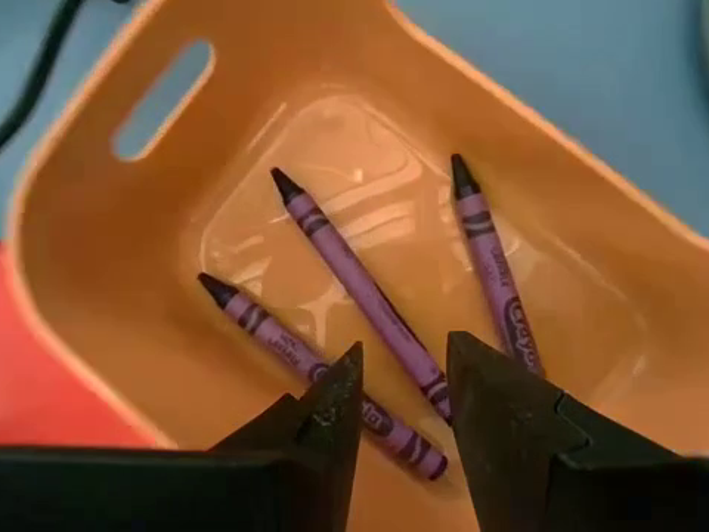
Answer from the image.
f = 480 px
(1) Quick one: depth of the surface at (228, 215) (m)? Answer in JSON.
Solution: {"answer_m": 0.147}
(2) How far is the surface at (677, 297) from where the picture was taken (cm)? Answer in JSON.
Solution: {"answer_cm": 11.9}
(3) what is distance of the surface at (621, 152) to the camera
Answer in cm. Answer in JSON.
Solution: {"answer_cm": 14.6}
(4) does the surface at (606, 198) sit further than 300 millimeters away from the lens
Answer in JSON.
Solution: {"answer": false}
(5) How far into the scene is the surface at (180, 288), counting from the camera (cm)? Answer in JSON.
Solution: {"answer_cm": 14.2}
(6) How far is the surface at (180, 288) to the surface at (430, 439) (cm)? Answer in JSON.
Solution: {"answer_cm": 8.7}
